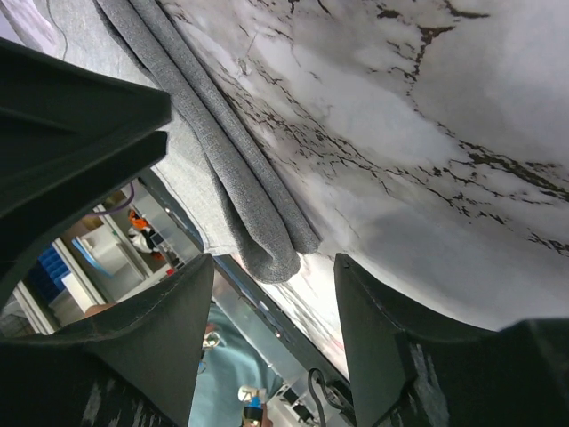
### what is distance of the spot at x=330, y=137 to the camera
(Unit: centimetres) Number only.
11.9

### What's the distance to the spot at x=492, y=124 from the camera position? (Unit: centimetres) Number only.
7.4

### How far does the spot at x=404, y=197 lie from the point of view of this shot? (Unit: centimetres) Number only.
10.9

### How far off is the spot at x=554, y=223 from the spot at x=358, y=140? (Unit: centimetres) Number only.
5.5

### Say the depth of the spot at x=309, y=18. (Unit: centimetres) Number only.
9.3

